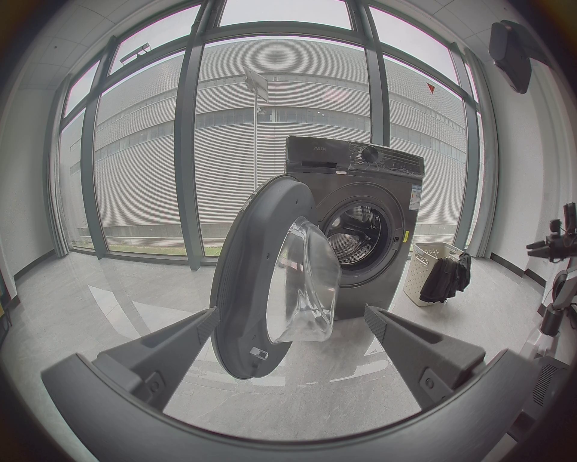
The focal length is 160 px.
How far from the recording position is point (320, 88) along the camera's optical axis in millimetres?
933

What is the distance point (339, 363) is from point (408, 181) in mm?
815

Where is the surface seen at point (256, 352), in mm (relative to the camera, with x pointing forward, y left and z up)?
(189, 45, -177)

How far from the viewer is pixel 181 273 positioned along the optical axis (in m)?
1.129

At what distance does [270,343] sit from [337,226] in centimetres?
73.3

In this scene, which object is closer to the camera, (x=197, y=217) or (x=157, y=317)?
(x=157, y=317)

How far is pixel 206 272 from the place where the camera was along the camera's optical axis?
117.7 cm

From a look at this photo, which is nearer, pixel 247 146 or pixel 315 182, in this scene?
pixel 315 182

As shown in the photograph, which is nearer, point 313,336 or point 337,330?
point 313,336

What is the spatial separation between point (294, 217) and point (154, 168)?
1430 mm

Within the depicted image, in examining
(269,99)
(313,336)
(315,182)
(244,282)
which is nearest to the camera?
(244,282)

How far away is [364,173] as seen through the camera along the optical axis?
0.509 metres

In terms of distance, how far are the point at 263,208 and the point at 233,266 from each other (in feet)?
0.270

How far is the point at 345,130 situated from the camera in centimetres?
104.2

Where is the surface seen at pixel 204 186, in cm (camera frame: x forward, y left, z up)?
(113.7, 66.7, 35.8)

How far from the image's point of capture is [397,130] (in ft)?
3.288

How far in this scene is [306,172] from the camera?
1.663ft

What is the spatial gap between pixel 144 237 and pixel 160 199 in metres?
0.491

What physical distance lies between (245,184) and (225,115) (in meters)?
0.575

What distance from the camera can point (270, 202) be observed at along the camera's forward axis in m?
0.210

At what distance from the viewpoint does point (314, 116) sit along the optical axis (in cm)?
100.5

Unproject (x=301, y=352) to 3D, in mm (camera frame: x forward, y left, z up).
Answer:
(583, -61, -541)

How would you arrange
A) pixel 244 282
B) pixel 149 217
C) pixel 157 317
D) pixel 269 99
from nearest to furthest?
pixel 244 282 → pixel 157 317 → pixel 269 99 → pixel 149 217
